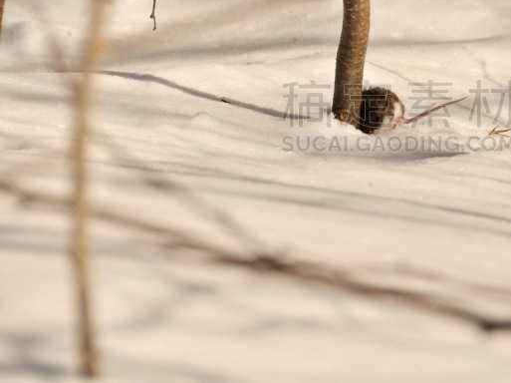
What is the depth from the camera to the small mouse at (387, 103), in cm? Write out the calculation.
Opposite edges: (362, 90), (460, 102)
Real size across the line of sight: about 11.2 cm
Apparent size = sqrt((460 - 362)^2 + (102 - 90)^2) = 99 px
Focal length: about 5540 px
Depth = focal length * real size / apparent size = 5540 * 11.2 / 99 = 626.7 cm
